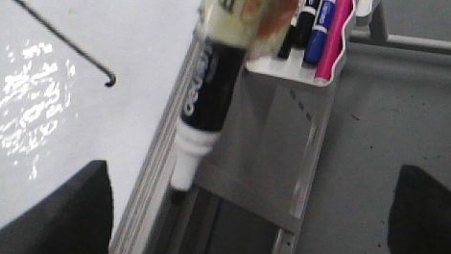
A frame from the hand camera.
- Please find the distance between the marker @ <313, 54> and the gripper's fingertips. I need it in centimetres.
= 32.2
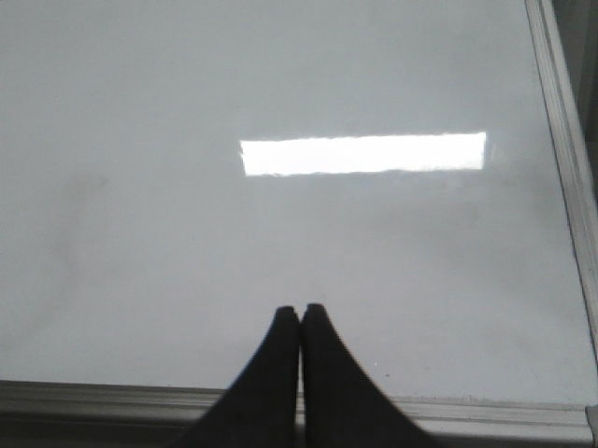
- Please find the distance between the whiteboard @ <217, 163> and the gripper's fingertips. I need it in centimetres.
= 22.0
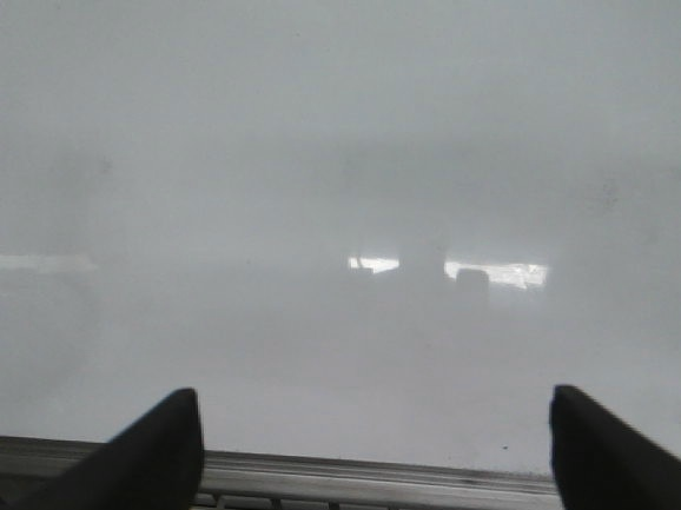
- Please find the distance between the whiteboard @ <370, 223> and the gripper's fingertips. I need it in centimetres.
= 15.2
